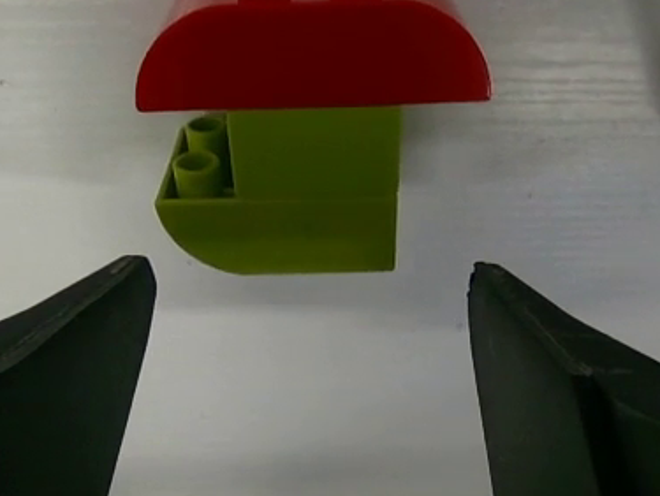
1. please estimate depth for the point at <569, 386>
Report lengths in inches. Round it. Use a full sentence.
The z-distance from the camera to the point at <569, 386> is 3 inches.
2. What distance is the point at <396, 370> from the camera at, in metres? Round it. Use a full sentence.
From where the picture was taken, the point at <396, 370> is about 0.21 metres away.
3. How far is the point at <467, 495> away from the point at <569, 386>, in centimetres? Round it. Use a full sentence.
The Euclidean distance from the point at <467, 495> to the point at <569, 386> measures 18 centimetres.
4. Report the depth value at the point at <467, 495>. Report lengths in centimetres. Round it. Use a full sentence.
The camera sees the point at <467, 495> at a depth of 25 centimetres.
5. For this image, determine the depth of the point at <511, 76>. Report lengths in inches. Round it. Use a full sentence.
Along the camera's viewing axis, the point at <511, 76> is 6 inches out.
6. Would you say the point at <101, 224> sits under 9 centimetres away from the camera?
no
